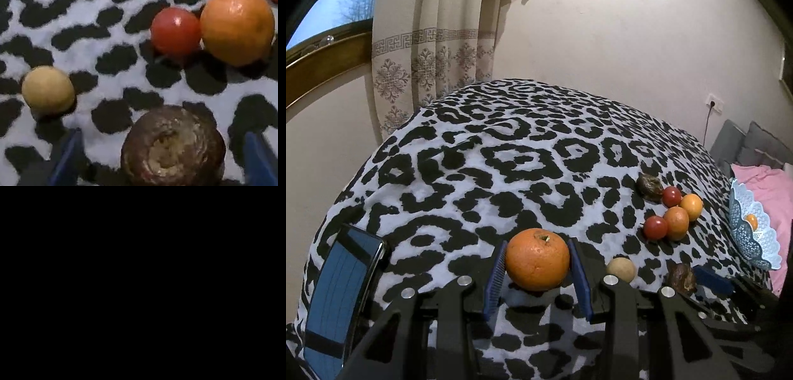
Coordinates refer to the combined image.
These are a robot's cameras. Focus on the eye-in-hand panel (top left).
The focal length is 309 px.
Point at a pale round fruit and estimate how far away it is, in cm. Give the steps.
Pixel: (49, 90)
Opposite edges: (37, 66), (58, 115)
Apparent size = √((58 - 37)² + (115 - 66)²) = 53 px
Actual size ≈ 2.7 cm
Distance from the camera = focal length × actual size / apparent size = 309 × 2.7 / 53 = 15.7 cm
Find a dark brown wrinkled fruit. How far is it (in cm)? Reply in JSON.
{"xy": [173, 162], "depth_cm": 11.1}
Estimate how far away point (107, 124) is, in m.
0.147
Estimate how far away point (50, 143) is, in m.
0.143
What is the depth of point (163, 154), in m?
0.114
